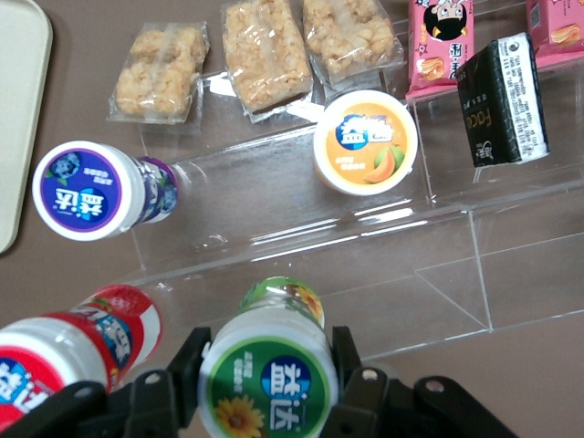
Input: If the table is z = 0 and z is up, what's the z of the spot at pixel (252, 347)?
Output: 9.2 inches
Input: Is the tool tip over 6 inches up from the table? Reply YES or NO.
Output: YES
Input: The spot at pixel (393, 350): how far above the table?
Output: 0.0 inches
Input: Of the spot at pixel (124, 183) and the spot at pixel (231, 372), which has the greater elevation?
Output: the spot at pixel (231, 372)
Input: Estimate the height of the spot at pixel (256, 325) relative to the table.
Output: 9.0 inches
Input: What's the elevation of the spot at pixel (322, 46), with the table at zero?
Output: 1.8 inches
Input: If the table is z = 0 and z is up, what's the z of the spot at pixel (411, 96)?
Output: 2.2 inches
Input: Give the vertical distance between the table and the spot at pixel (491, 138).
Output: 5.0 inches
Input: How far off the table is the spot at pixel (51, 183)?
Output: 6.8 inches
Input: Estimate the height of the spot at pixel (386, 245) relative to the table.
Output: 0.0 inches
